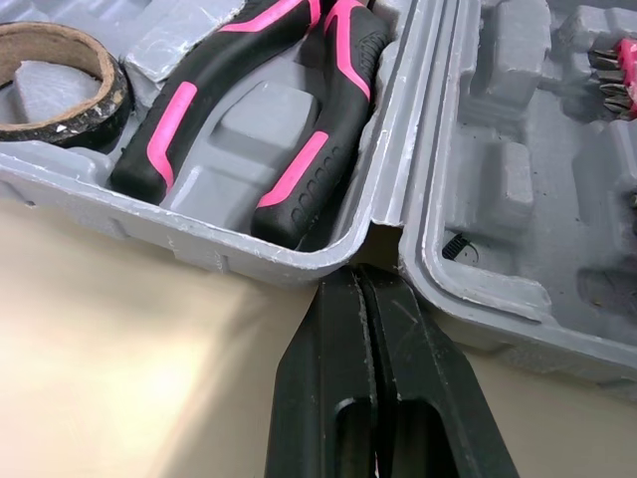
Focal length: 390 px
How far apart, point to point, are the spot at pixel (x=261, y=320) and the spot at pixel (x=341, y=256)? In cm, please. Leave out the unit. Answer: 3
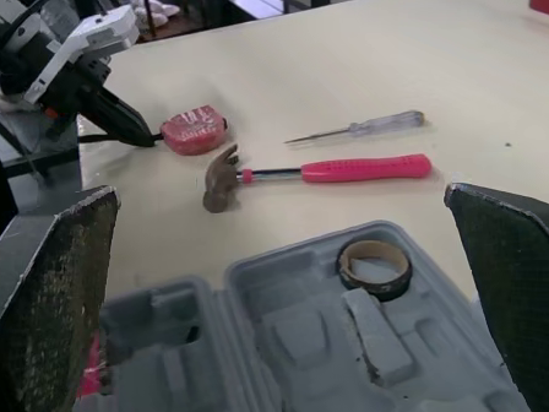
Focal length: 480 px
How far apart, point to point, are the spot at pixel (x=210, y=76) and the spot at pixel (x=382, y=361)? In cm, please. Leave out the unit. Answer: 42
